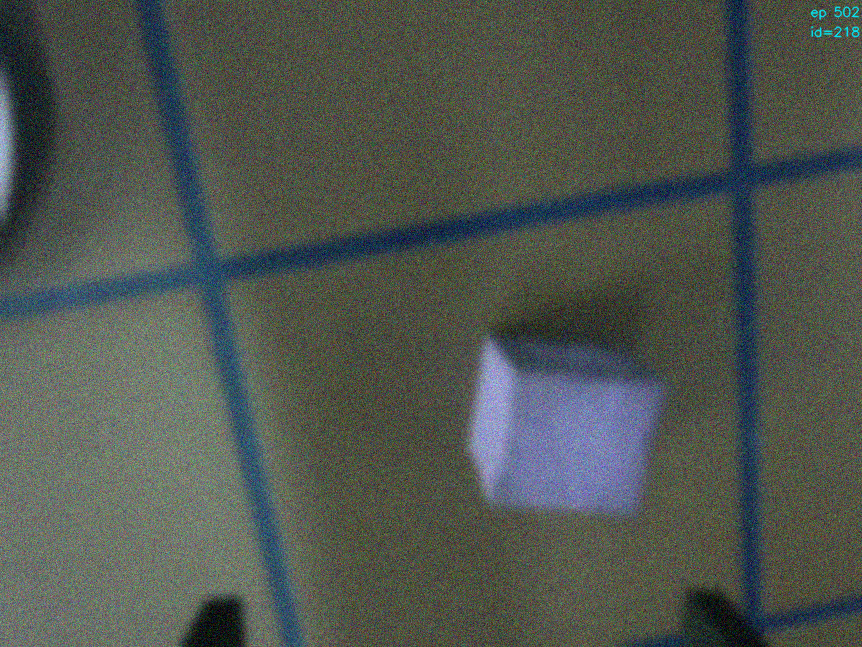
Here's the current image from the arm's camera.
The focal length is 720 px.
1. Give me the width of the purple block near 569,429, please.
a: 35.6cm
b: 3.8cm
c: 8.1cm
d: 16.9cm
c
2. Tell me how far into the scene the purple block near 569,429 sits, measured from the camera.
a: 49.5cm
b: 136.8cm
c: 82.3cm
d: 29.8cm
d
